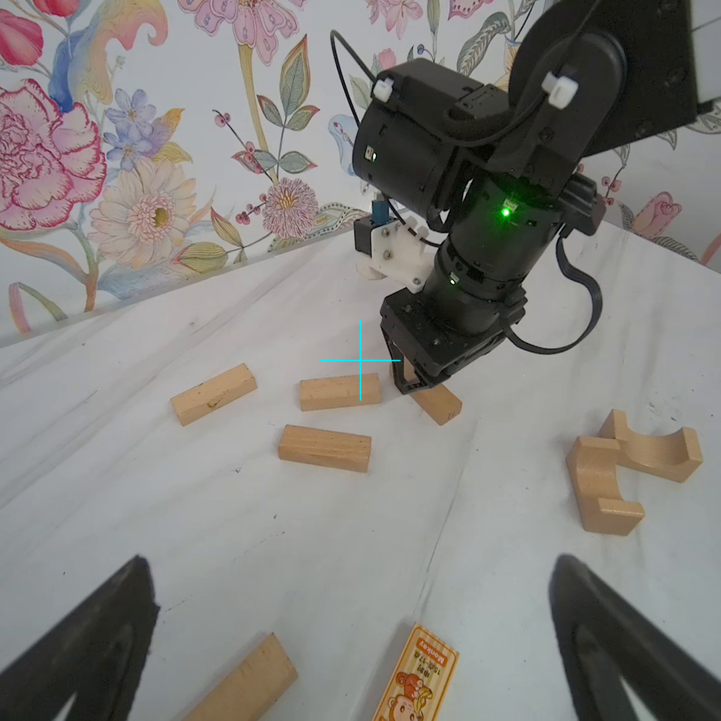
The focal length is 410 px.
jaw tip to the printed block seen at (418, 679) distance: 18.3 centimeters
